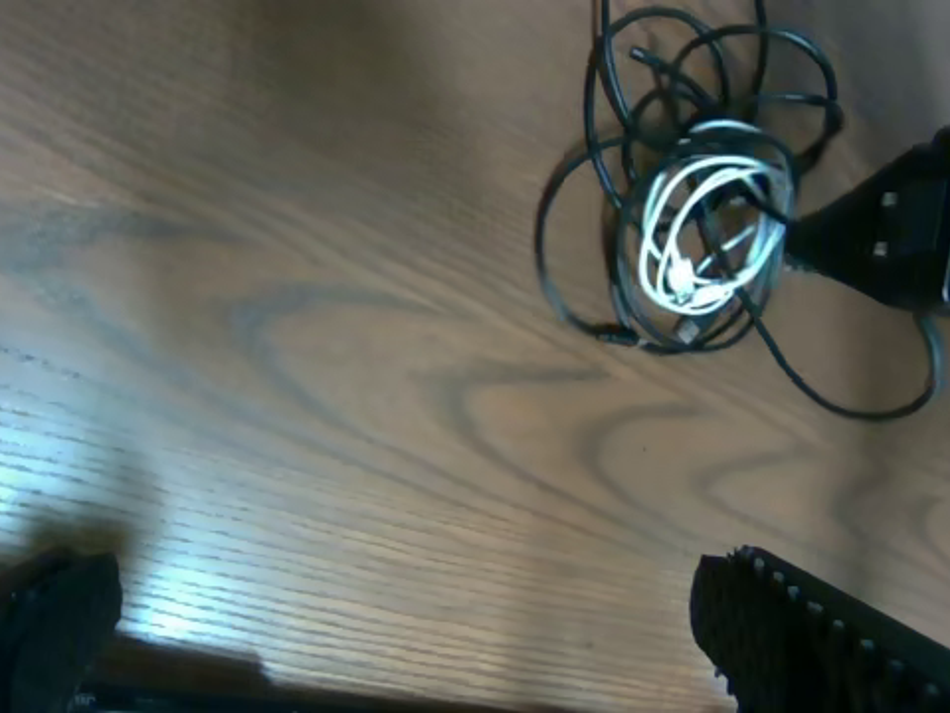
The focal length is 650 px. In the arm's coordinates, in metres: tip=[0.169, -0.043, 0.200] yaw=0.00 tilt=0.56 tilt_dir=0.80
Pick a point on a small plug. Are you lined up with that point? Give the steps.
Small plug: pixel (614, 331)
Spot straight below the gripper: (218, 401)
Error right in the picture: about 0.220 m
Error up in the picture: about 0.031 m
Picture right, in the arm's axes = (cos(yaw), sin(yaw)) = (cos(0.00), sin(0.00)) = (1.000, 0.000)
Picture up, in the arm's axes = (-sin(yaw), cos(yaw)) = (0.000, 1.000)
Move = error right * picture right + error up * picture up = 0.220 * (1.000, 0.000) + 0.031 * (0.000, 1.000) = (0.220, 0.031) m
Goal = tip + move = (0.169, -0.043) + (0.220, 0.031) = (0.389, -0.012) m
Length of the move = sqrt(0.220^2 + 0.031^2) = 0.222 m
Lined up (within 0.02 m)? 0.222 >= 0.02, so no
